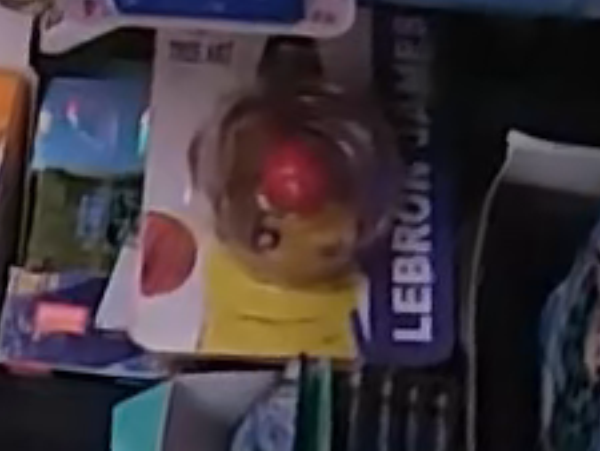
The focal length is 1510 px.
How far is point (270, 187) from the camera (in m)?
0.49
